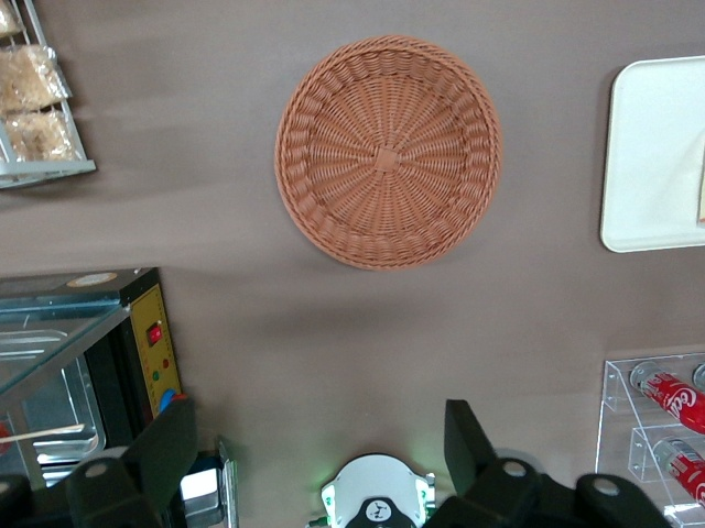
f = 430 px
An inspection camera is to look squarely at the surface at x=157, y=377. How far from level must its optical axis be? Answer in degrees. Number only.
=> 0
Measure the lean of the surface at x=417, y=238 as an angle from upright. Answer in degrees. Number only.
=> 51
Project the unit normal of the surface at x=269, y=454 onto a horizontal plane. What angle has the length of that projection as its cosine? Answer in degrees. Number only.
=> 90
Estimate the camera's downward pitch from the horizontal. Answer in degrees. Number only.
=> 74
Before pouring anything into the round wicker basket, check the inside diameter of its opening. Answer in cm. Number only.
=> 27.3
